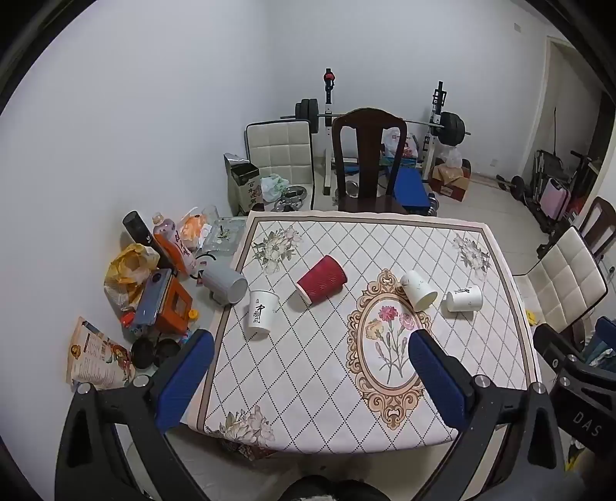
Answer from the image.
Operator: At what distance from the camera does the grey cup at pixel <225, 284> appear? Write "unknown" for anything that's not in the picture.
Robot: ~20.9 inches
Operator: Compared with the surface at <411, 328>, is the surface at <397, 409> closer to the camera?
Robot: yes
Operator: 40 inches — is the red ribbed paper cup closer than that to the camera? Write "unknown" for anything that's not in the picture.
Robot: yes
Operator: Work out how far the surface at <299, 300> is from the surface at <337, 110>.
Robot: ~77.5 inches
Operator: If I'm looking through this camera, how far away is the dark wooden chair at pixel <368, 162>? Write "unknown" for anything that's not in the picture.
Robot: ~46.7 inches
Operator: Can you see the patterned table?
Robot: yes
